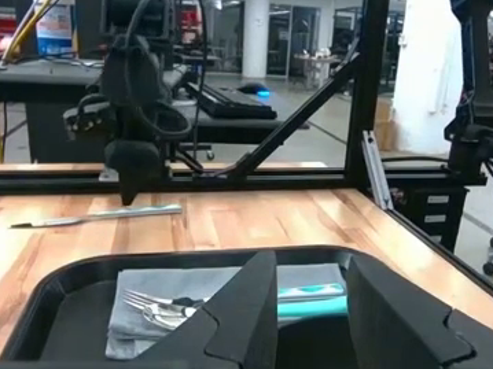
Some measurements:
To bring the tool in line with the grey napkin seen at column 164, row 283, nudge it left.
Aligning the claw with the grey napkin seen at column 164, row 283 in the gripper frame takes 12 centimeters left and 18 centimeters down.
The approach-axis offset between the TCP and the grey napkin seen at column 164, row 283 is 29 centimeters.
